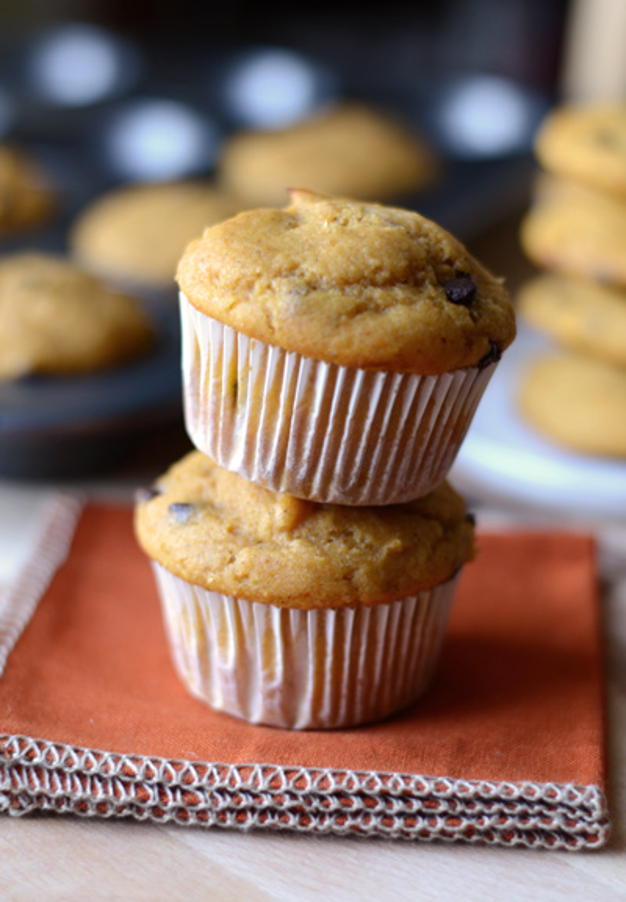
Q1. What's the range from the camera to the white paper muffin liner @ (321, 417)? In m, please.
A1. 0.356 m or so.

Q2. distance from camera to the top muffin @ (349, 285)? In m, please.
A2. The camera is 0.352 m from the top muffin @ (349, 285).

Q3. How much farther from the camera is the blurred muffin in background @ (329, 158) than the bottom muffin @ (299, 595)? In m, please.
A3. The blurred muffin in background @ (329, 158) is farther by 0.323 m.

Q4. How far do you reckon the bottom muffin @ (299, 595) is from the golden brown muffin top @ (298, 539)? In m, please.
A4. Around 0.012 m, point to point.

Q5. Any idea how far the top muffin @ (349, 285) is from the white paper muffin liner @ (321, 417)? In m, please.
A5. Around 0.026 m.

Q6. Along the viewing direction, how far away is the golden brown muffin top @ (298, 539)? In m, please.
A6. Its depth is about 0.366 m.

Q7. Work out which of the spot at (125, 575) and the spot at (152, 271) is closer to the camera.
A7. Looks like the spot at (125, 575).

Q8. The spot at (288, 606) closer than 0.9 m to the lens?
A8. yes

